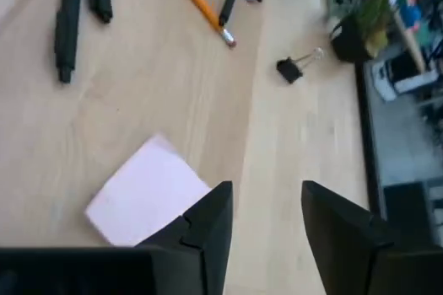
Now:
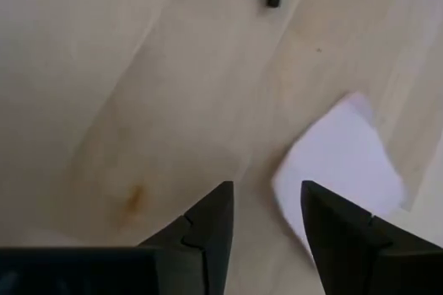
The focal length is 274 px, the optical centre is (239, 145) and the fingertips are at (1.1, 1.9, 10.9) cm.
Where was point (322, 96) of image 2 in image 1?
[128, 141]
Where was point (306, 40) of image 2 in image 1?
[104, 102]
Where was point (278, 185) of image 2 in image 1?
[92, 213]
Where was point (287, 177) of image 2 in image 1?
[104, 207]
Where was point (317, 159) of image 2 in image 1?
[131, 188]
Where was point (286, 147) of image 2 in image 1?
[100, 185]
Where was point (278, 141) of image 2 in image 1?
[91, 181]
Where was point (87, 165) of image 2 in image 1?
out of view
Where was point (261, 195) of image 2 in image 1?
[80, 226]
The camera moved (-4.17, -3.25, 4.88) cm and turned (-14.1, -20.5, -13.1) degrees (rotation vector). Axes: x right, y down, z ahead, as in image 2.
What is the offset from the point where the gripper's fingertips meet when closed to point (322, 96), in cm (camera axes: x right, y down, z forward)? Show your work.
Match in image 1: (128, 141)
Lens distortion: small
Corrected for the turn = (128, 141) rotated by (14.1, 20.5, 13.1) degrees = (240, 61)
Disparity in x = 240 - 322 = -82 px
Pixels from centre = 240 - 239 = 1 px
Depth = (focal length * move right - pixels from centre * move ahead) / disparity = (274 * (-4.17) - 1 * 4.88) / (-82) = (-1142.58 - 4.88) / (-82) = -1147.46 / (-82) = 14.0 cm
Right of the camera = (x - centre x) * depth / focal length = (322 - 239) * 14.0 / 274 = 4.2 cm
Down from the camera = (y - centre y) * depth / focal length = (96 - 145) * 14.0 / 274 = -2.5 cm
Offset = (right, down, depth) - fingertips = (4.2, -2.5, 14.0) - (1.1, 1.9, 10.9) = (3.1, -4.4, 3.1) cm
If I closed now, would that point be between the fingertips? no
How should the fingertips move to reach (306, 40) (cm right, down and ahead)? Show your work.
Match in image 1: (104, 102)
Lens distortion: small
Corrected for the turn = (104, 102) rotated by (14.1, 20.5, 13.1) degrees = (225, 18)
Disparity in x = 225 - 306 = -81 px
Pixels from centre = 225 - 239 = -14 px
Depth = (focal length * move right - pixels from centre * move ahead) / disparity = (274 * (-4.17) - (-14) * 4.88) / (-81) = (-1142.58 - (-68.32)) / (-81) = -1074.26 / (-81) = 13.3 cm
Right of the camera = (x - centre x) * depth / focal length = (306 - 239) * 13.3 / 274 = 3.3 cm
Down from the camera = (y - centre y) * depth / focal length = (40 - 145) * 13.3 / 274 = -5.1 cm
Offset = (right, down, depth) - fingertips = (3.3, -5.1, 13.3) - (1.1, 1.9, 10.9) = (2.2, -7.0, 2.4) cm
If I closed now, would that point be between the fingertips? no
